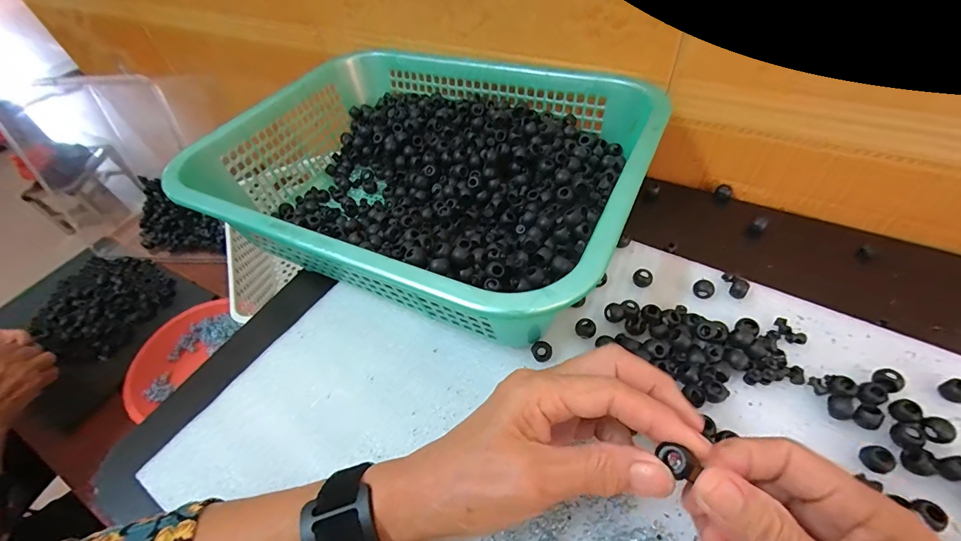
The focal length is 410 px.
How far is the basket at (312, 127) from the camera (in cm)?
39.1
